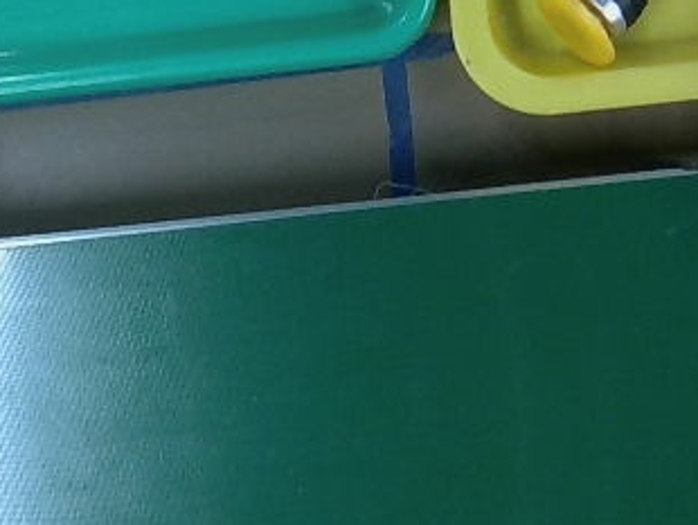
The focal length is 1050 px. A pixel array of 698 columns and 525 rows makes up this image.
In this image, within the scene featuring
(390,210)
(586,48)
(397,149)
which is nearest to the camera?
(390,210)

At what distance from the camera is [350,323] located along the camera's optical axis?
0.379 meters

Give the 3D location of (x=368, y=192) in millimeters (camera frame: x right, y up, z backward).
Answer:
(8, 29, -439)

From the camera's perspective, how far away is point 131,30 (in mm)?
429

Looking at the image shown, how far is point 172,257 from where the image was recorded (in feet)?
1.232

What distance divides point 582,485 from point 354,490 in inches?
3.34

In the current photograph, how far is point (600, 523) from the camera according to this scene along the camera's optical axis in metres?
0.388

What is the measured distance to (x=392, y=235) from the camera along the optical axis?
1.222 feet

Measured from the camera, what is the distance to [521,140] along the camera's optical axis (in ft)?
1.427

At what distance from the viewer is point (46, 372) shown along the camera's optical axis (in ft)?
1.259

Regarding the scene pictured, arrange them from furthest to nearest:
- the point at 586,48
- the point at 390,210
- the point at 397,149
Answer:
1. the point at 397,149
2. the point at 586,48
3. the point at 390,210

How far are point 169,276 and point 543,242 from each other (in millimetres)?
134

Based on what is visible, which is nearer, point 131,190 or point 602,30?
point 602,30

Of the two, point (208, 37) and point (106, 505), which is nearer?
point (106, 505)

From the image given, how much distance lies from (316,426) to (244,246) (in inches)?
2.83

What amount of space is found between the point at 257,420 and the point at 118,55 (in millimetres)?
154

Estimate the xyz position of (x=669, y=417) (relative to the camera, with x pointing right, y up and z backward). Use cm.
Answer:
(11.8, -5.7, -38.2)

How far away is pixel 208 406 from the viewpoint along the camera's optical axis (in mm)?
385

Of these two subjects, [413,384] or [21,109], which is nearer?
[413,384]

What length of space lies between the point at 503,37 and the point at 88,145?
17.5 cm

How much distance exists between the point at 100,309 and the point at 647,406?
0.202 metres

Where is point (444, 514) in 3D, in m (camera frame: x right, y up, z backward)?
(0.036, -0.095, -0.389)

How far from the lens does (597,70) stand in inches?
15.92
